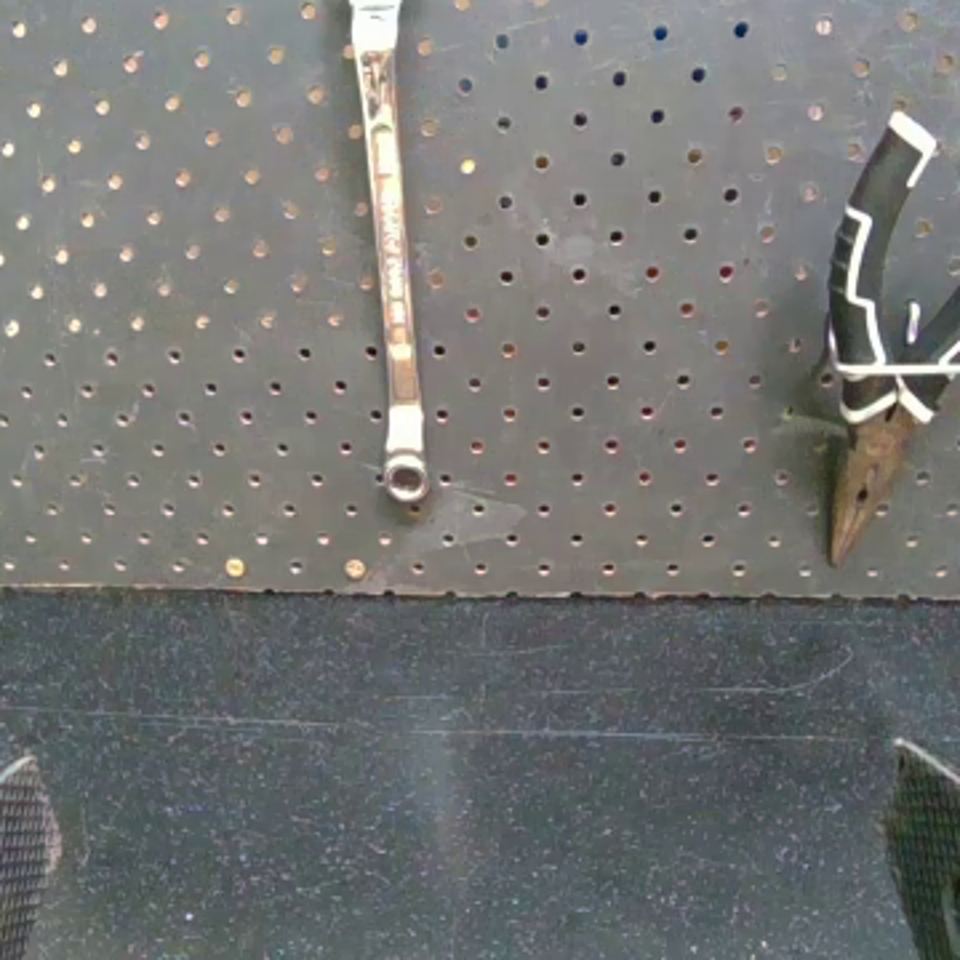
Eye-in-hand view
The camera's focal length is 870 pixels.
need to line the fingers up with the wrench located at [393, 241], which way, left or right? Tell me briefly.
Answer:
Relative to the end effector, the wrench located at [393, 241] falls on the left.
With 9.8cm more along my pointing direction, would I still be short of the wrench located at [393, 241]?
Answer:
Yes
